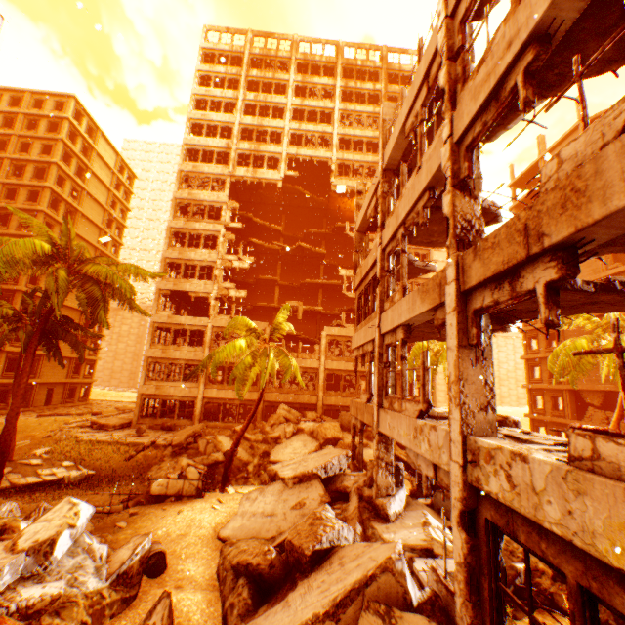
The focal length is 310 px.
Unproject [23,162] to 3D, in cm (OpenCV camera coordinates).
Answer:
(-3261, -1694, 3531)

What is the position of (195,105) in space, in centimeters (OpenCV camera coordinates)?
(-1204, -2132, 3225)

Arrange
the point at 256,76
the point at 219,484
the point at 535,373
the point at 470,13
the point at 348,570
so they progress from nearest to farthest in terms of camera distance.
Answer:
the point at 348,570
the point at 470,13
the point at 219,484
the point at 256,76
the point at 535,373

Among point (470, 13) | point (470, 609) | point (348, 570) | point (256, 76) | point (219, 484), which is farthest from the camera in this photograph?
point (256, 76)

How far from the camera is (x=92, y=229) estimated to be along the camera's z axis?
42469 millimetres

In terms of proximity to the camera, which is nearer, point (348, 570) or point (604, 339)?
point (348, 570)

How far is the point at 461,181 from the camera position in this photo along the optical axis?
5871 millimetres

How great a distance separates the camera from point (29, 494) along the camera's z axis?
13.0 metres

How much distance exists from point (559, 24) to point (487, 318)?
4.03m

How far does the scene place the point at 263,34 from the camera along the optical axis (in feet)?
114

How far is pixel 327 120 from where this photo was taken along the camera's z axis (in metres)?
34.9

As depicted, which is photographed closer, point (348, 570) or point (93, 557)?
point (348, 570)

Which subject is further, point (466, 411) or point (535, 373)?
point (535, 373)

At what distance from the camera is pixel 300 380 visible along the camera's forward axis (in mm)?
17219

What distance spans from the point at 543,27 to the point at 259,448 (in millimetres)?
20420

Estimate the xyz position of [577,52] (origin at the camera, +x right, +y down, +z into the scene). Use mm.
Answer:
(3785, -3715, 4461)

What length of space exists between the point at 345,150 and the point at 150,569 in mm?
37558

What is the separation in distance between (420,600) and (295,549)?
8.75ft

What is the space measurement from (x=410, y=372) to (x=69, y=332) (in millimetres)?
20357

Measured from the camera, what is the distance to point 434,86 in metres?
7.74

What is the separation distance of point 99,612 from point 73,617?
1.50 feet

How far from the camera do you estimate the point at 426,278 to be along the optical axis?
29672 millimetres

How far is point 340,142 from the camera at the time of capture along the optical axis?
33875mm
